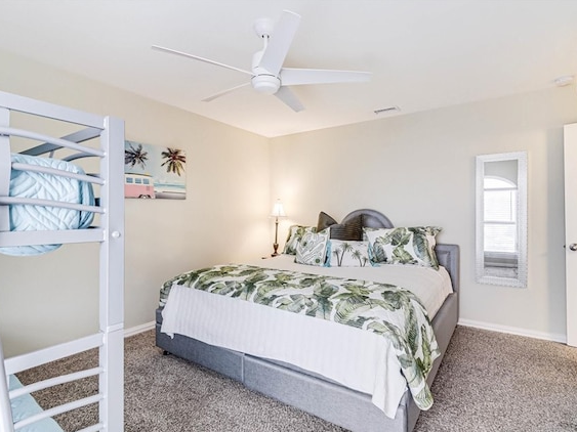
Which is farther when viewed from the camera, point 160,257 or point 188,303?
point 160,257

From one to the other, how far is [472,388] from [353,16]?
104 inches

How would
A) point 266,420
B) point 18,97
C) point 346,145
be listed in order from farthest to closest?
1. point 346,145
2. point 266,420
3. point 18,97

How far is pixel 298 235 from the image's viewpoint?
397cm

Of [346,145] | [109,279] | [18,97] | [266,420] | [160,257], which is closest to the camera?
[18,97]

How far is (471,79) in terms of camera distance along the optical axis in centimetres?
291

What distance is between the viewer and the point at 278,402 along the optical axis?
210 centimetres

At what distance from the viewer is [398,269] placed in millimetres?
3026

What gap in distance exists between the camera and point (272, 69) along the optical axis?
197cm

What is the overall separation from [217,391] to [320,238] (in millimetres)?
1779

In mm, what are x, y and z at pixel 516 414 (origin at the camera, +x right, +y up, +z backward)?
(1397, -1217, -1928)

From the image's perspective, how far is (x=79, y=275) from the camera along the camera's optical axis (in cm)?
295

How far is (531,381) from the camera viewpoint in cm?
229

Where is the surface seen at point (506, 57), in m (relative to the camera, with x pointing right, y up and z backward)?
(1.75, 1.27, -2.52)

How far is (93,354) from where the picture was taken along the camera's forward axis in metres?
2.83

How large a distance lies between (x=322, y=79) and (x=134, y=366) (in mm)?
2581

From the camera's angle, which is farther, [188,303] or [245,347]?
[188,303]

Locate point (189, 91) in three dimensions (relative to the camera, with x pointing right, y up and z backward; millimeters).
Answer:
(-986, 1240, -3245)

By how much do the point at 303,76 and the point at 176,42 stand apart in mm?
1016

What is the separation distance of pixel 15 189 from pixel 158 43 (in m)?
2.03

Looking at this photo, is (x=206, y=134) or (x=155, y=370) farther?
(x=206, y=134)

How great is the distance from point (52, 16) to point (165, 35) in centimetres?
66

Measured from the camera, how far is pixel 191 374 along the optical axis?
2470 mm
